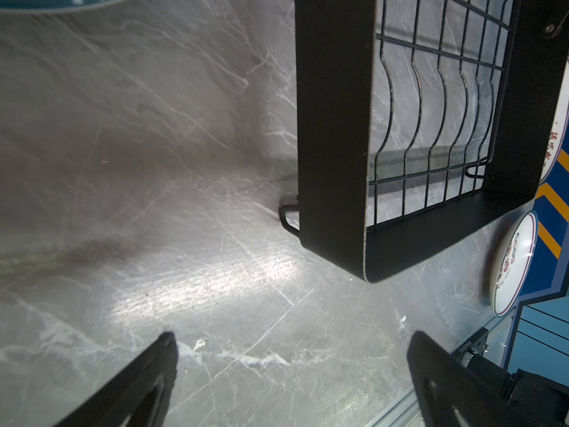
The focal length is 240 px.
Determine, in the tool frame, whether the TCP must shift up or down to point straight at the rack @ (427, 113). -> up
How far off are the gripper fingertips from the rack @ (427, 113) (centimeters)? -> 23.7 cm
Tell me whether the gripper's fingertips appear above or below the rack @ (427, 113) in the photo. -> below
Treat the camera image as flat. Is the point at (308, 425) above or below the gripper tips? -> below
